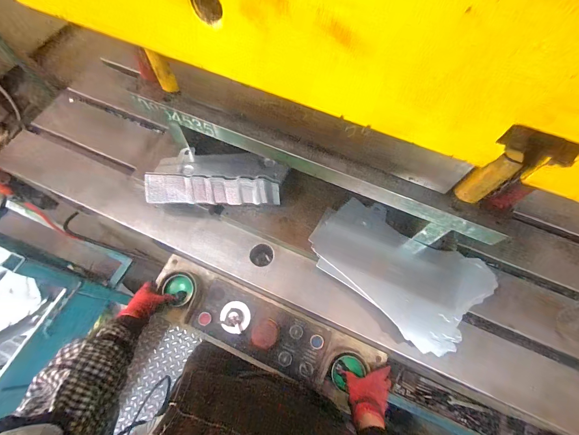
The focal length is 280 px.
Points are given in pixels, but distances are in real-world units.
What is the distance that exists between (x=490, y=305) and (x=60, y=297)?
3.751ft

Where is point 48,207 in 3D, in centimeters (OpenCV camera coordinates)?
(-72.3, -2.9, 85.1)

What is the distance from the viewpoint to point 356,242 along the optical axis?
58.4 cm

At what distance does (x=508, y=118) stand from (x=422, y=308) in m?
0.474

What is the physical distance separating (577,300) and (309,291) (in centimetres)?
55.9

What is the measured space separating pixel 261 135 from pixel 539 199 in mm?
705

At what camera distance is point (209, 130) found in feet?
1.883

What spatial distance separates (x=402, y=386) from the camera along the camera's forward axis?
31.46 inches

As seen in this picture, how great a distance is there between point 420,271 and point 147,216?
0.612m

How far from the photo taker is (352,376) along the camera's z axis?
56.8cm

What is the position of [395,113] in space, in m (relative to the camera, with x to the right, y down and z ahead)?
(0.067, -0.066, 0.180)

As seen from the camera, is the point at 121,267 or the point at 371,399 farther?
the point at 121,267

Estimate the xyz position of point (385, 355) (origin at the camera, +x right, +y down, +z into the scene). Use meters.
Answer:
(0.213, 0.305, 0.627)

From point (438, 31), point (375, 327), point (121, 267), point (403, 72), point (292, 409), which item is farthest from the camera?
point (121, 267)

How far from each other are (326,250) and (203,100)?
38.2cm

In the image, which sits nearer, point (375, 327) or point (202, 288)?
point (375, 327)

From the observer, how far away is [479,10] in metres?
0.119

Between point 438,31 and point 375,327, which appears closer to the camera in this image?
point 438,31

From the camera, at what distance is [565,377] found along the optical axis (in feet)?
1.867

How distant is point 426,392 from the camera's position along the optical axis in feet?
2.624

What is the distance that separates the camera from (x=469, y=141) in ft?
0.572

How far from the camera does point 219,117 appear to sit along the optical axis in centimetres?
54.6

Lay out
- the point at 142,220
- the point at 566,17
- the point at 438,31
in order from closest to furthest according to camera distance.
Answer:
the point at 566,17 < the point at 438,31 < the point at 142,220
